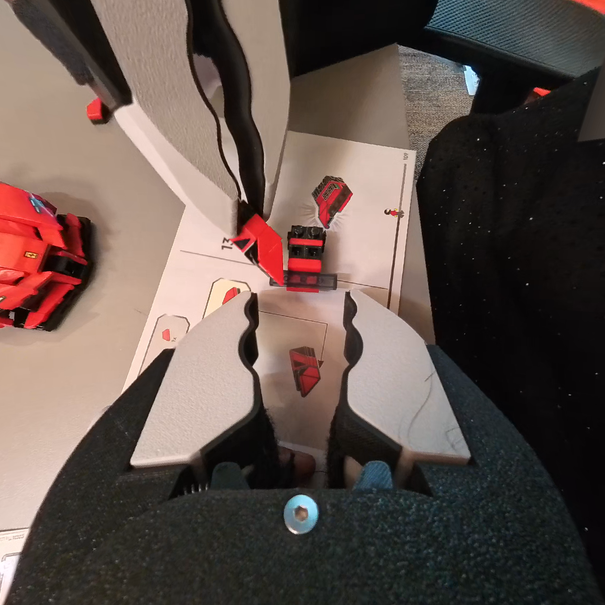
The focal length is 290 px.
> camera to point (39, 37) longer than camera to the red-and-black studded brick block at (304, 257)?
no
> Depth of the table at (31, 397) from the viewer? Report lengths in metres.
Looks like 0.14 m.
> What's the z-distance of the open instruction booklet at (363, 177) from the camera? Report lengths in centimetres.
It's about 18 cm away.
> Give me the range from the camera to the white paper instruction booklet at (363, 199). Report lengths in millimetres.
It's 172 mm away.
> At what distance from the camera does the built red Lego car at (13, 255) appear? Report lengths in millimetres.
About 133 mm.
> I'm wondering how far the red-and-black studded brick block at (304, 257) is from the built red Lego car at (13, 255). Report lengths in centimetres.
~13 cm
